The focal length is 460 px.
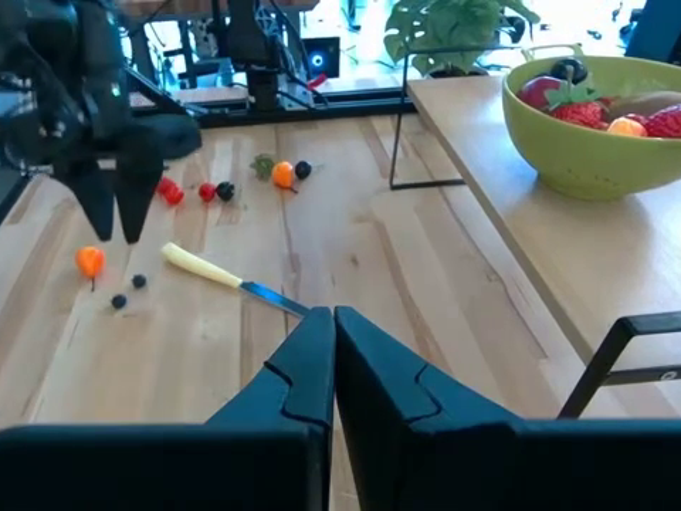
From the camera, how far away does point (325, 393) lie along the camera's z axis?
66 mm

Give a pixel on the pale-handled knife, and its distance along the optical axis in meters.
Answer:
[230,277], 0.484 meters

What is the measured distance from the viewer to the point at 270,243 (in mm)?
539

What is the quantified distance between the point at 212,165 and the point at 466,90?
36.5 centimetres

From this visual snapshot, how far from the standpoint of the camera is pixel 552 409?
389 millimetres

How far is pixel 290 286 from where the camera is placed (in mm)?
487

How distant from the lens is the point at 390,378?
7.2 cm

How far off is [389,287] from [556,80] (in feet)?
0.784

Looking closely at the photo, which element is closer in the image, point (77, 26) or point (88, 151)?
point (77, 26)

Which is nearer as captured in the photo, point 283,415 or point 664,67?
point 283,415

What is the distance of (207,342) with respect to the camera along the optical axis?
1.396ft

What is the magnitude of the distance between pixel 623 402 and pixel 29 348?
527 mm

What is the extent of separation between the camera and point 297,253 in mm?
527

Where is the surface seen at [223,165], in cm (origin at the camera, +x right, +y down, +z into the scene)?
(-17.5, -13.4, 67.2)

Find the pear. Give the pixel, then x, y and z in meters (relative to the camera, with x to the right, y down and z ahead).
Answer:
(92, 260), at (-0.270, 0.005, 0.478)

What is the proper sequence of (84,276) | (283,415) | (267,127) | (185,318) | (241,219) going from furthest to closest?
(267,127) > (241,219) > (84,276) > (185,318) > (283,415)

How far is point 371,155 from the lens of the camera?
69.9 centimetres

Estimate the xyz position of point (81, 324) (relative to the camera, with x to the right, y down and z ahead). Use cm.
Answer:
(-25.8, 6.9, 43.5)

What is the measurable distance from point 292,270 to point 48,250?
0.974 feet
